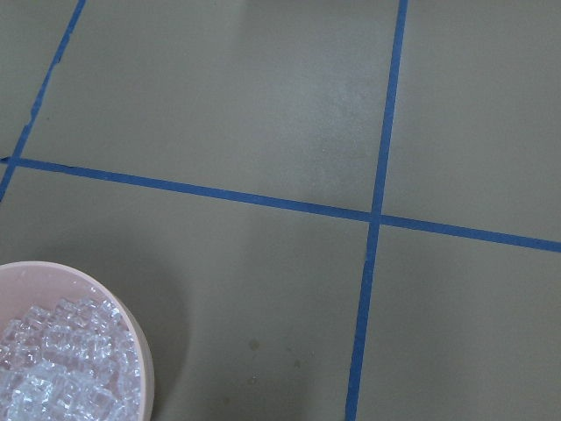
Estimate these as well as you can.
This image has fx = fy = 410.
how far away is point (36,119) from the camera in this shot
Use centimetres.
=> around 47.1 cm
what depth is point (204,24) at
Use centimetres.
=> around 50.0 cm
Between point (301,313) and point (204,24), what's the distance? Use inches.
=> around 14.4 in
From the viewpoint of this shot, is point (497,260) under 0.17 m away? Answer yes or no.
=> no
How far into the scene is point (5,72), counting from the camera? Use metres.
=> around 0.494 m
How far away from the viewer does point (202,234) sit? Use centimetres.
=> around 41.7 cm
